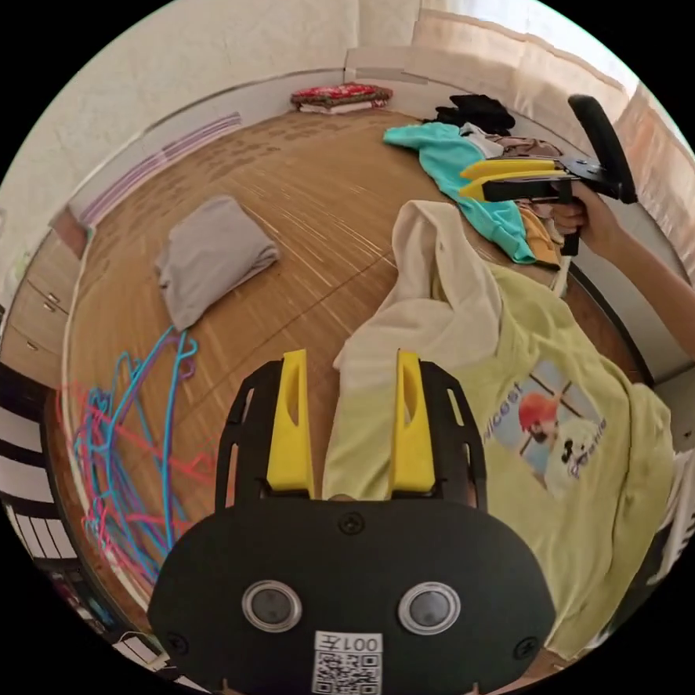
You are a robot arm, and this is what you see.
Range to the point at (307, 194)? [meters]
0.481 m from the camera.
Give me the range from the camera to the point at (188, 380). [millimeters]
I'd estimate 299 mm.
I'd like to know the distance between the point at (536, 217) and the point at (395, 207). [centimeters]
Around 35.7 cm.
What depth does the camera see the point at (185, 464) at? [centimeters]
The camera is 24.8 cm from the point at (185, 464).
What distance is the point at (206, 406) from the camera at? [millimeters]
I'd estimate 282 mm.
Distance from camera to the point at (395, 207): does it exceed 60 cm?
No.
